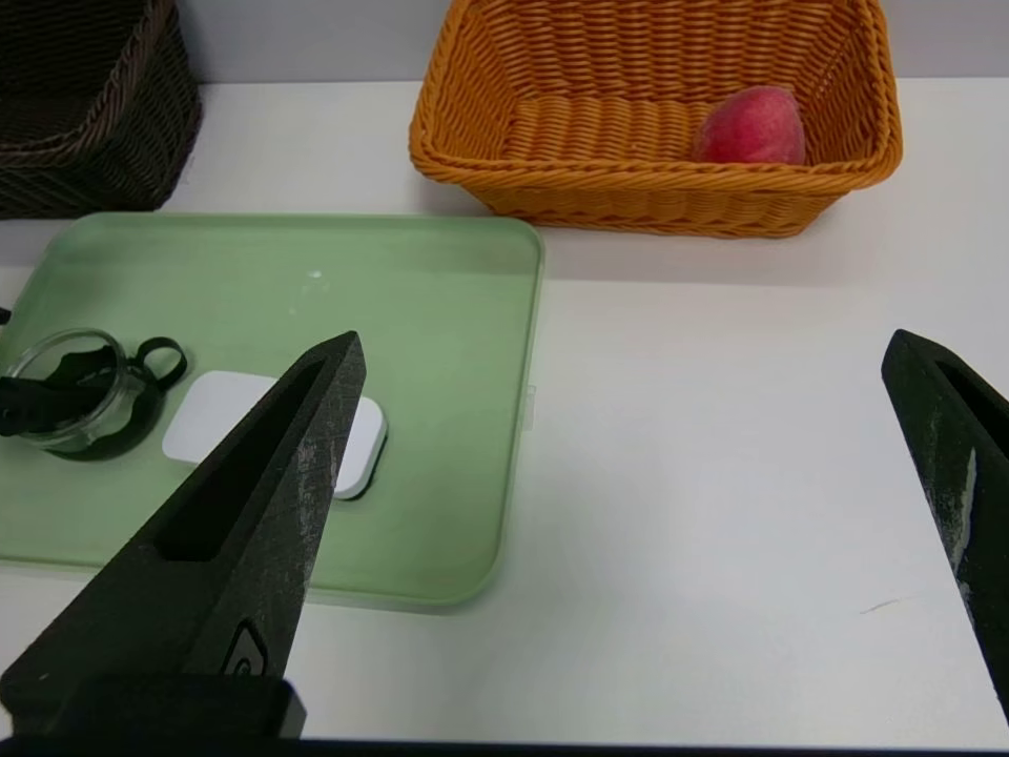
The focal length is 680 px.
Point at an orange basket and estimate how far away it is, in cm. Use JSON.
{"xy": [573, 87], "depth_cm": 54.2}
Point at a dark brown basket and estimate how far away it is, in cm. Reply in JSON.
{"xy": [40, 87], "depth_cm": 60.0}
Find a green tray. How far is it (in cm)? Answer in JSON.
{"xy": [250, 285], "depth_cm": 48.8}
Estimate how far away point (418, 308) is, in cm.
46.5
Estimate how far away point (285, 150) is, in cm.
55.9
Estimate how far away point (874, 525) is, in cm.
37.0
